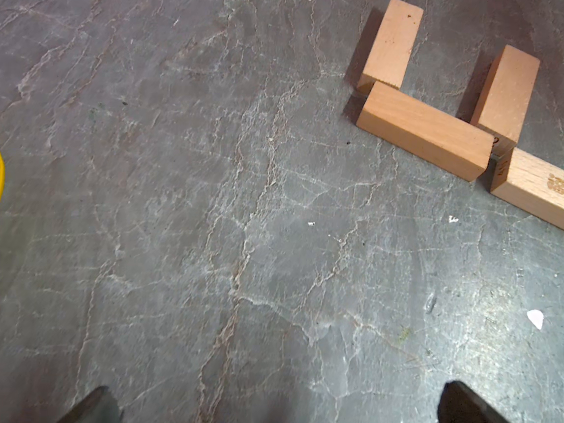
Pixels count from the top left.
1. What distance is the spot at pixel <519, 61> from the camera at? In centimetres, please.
22.5 cm.
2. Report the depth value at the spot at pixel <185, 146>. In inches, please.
7.5 in.
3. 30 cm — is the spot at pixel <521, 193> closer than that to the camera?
Yes.
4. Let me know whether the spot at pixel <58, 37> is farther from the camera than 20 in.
No.
